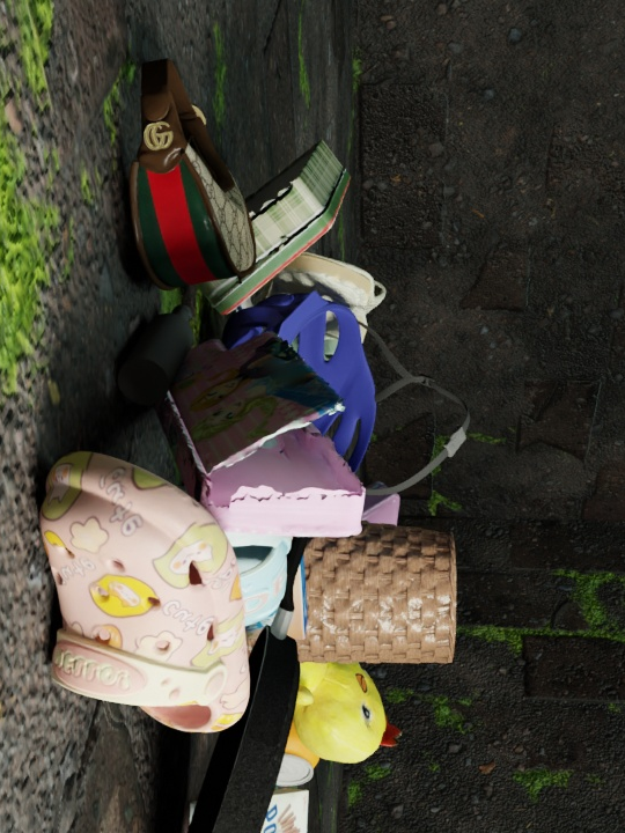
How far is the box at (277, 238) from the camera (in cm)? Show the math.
Opposite edges: (202, 293), (344, 167)
Physical size across the view ≈ 15.1 cm
Apparent size = √((344 - 202)² + (293 - 167)²) = 190 px
Focal length ≈ 1060 px
Depth = focal length · physical size / apparent size = 1060 · 15.1 / 190 = 84.2 cm
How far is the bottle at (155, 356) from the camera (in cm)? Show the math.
Opposite edges: (185, 305), (130, 402)
Physical size across the view ≈ 6.9 cm
Apparent size = √((185 - 130)² + (402 - 305)²) = 112 px
Depth = focal length · physical size / apparent size = 1060 · 6.9 / 112 = 65.3 cm
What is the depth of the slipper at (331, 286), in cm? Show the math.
Opposite edges: (288, 265), (375, 307)
Physical size across the view ≈ 8.7 cm
Apparent size = √((375 - 288)² + (307 - 265)²) = 97 px
Depth = focal length · physical size / apparent size = 1060 · 8.7 / 97 = 95.1 cm
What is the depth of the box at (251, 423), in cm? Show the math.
Opposite edges: (263, 333), (263, 535)
Physical size across the view ≈ 11.5 cm
Apparent size = 535 - 333 = 202 px
Depth = focal length · physical size / apparent size = 1060 · 11.5 / 202 = 60.3 cm
